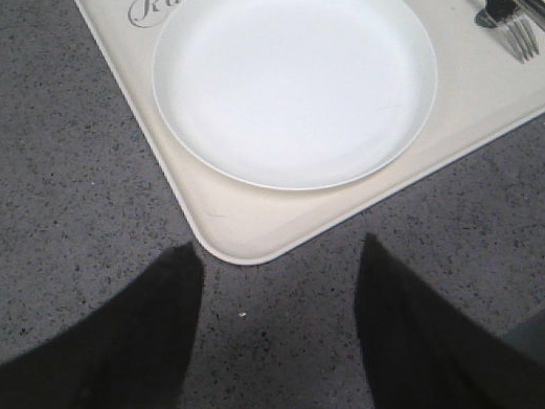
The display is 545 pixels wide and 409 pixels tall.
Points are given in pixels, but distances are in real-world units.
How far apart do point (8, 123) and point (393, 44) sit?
0.864 feet

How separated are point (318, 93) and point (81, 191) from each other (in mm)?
164

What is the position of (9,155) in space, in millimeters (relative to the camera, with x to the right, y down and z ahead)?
(-166, -31, 327)

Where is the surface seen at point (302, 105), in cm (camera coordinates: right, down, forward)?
(2.0, -6.6, 33.6)

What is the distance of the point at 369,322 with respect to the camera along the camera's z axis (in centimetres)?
11.2

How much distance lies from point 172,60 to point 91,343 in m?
0.292

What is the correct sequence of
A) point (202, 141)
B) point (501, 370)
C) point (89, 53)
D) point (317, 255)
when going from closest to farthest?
point (501, 370) < point (317, 255) < point (202, 141) < point (89, 53)

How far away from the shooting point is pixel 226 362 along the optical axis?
0.911 feet

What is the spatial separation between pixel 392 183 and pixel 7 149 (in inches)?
9.59

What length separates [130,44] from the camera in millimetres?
360

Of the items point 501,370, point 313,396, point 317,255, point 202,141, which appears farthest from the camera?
point 202,141

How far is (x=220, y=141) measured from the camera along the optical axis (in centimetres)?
32.5

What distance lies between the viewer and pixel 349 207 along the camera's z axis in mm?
309

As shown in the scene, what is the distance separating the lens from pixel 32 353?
7.6cm

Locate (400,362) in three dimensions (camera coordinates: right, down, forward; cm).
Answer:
(2.3, 2.8, 9.5)

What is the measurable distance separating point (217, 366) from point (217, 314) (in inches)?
1.05

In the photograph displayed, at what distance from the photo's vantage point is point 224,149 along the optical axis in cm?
32.3

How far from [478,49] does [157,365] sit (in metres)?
0.337

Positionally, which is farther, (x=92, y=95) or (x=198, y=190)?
(x=92, y=95)

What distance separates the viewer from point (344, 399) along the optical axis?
0.270m

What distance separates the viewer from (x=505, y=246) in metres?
0.300

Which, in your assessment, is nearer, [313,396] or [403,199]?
[313,396]
